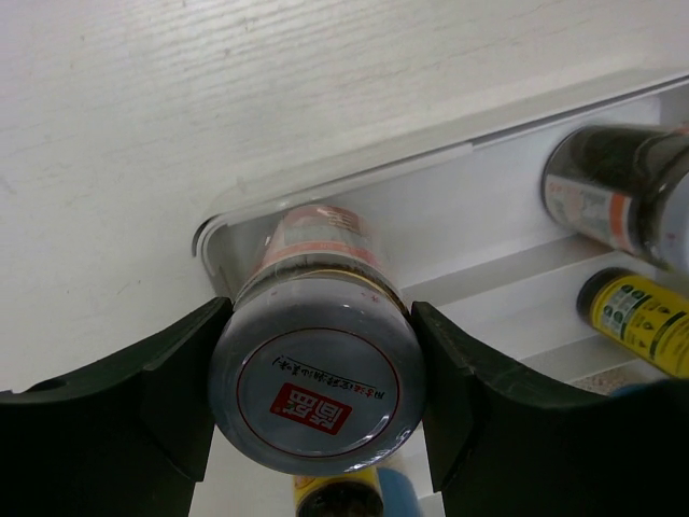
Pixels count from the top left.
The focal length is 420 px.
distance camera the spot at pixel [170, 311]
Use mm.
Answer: 250 millimetres.
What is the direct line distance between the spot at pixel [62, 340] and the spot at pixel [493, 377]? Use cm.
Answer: 25.7 centimetres.
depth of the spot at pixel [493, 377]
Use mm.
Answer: 80 millimetres.
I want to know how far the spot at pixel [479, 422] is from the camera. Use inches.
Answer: 3.0 inches.
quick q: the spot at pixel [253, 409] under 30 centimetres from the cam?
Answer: Yep.
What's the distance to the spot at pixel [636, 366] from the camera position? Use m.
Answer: 0.301 metres.
